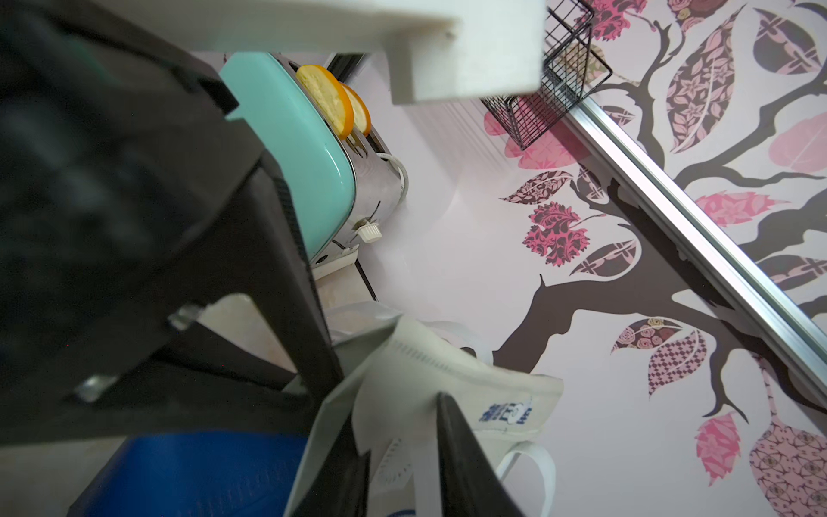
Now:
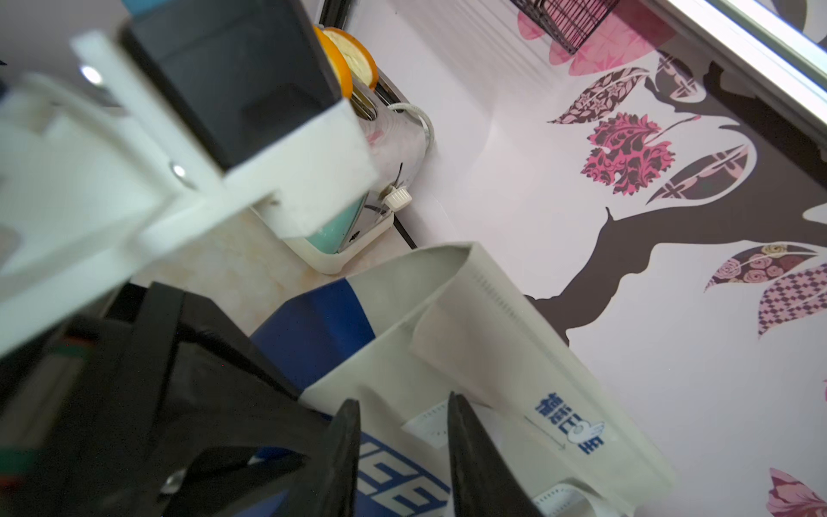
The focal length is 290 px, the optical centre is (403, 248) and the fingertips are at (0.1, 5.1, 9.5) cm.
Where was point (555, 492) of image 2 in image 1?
[510, 456]
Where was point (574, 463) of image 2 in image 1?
[515, 432]
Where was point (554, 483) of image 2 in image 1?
[504, 454]
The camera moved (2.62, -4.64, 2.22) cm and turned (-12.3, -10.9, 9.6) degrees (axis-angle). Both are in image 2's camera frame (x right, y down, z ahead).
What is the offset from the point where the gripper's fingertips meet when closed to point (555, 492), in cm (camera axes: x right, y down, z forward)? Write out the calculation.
Match in image 1: (510, 456)
Lens distortion: small
Without the rotation = (510, 456) rotated by (12.3, 10.9, -9.6) degrees = (590, 364)
Parallax in y = 364 - 492 = -128 px
Pixels from centre = 364 - 248 = 116 px
Depth = (focal length × move down - pixels from centre × move ahead) / parallax = (290 × (-4.64) - 116 × 2.22) / (-128) = (-1345.6 - 257.52) / (-128) = -1603.12 / (-128) = 12.5 cm
Right of the camera ≈ 6.5 cm
Down from the camera ≈ 9.8 cm
Offset = (right, down, depth) - fingertips = (6.5, 9.8, 12.5) - (0.1, 5.1, 9.5) = (6.4, 4.7, 3.0) cm
Is that point where the fingertips would close? no
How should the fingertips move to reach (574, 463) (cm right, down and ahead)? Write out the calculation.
Match in image 1: (515, 432)
Lens distortion: small
Without the rotation = (515, 432) rotated by (12.3, 10.9, -9.6) degrees = (594, 343)
Parallax in y = 343 - 463 = -120 px
Pixels from centre = 343 - 248 = 95 px
Depth = (focal length × move down - pixels from centre × move ahead) / parallax = (290 × (-4.64) - 95 × 2.22) / (-120) = (-1345.6 - 210.9) / (-120) = -1556.5 / (-120) = 13.0 cm
Right of the camera ≈ 7.7 cm
Down from the camera ≈ 9.0 cm
Offset = (right, down, depth) - fingertips = (7.7, 9.0, 13.0) - (0.1, 5.1, 9.5) = (7.6, 3.9, 3.5) cm
Is that point where the fingertips would close? no
